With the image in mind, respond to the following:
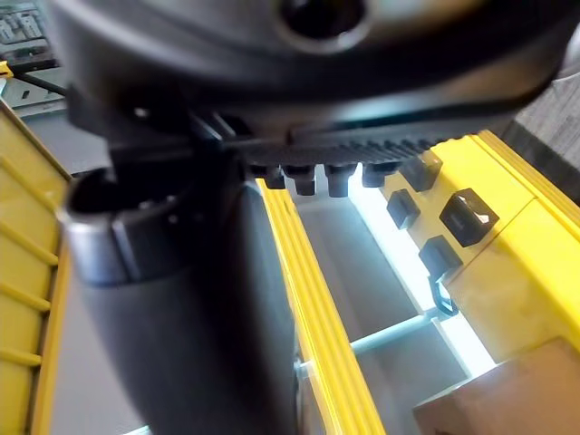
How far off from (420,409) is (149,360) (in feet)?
1.824

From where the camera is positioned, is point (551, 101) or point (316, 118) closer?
point (316, 118)

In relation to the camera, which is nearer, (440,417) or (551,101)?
(440,417)

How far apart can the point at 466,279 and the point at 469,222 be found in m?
0.189

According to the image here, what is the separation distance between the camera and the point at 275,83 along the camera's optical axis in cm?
4.8

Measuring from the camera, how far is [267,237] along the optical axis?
0.066 meters

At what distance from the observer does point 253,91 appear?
4.8 centimetres

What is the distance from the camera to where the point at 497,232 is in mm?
597

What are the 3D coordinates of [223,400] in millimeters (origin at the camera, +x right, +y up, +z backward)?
(-16, -38, -59)

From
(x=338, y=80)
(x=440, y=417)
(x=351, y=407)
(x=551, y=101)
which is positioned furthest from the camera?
(x=551, y=101)

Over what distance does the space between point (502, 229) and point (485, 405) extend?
342 mm

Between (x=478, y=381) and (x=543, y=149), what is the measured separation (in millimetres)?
572

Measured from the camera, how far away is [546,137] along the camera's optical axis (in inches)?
25.76

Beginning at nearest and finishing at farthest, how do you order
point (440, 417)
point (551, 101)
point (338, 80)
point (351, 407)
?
point (338, 80), point (351, 407), point (440, 417), point (551, 101)

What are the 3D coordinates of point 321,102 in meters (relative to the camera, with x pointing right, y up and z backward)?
(0.005, 0.022, -0.051)

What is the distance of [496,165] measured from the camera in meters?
0.565

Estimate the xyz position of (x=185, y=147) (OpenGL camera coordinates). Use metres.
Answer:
(-0.020, 0.014, -0.050)

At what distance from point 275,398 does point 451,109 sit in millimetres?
77

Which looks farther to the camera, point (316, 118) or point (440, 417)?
point (440, 417)

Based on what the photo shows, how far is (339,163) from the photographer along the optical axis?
7.3 cm

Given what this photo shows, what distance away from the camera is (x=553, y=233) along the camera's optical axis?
0.486m

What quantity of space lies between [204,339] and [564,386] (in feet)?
2.320

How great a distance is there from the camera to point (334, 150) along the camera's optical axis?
0.209 feet
